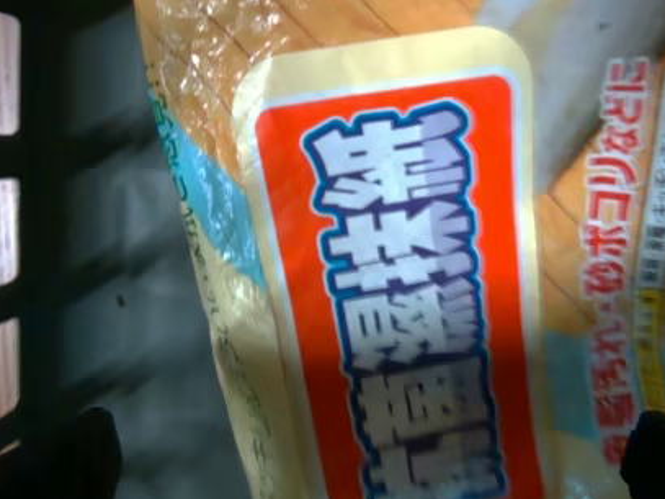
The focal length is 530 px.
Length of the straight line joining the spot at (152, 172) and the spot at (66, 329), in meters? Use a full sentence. A straight line from the spot at (152, 172) to the spot at (66, 329) would be 0.05 m long.
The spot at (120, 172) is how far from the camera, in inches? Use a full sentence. Along the camera's viewing axis, the spot at (120, 172) is 6 in out.
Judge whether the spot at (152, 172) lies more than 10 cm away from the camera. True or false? true
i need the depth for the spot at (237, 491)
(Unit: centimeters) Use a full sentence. Relative to the camera, the spot at (237, 491) sits at a depth of 16 cm.
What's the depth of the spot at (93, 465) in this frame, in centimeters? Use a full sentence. The spot at (93, 465) is at a depth of 9 cm.
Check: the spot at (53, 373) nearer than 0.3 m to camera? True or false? true
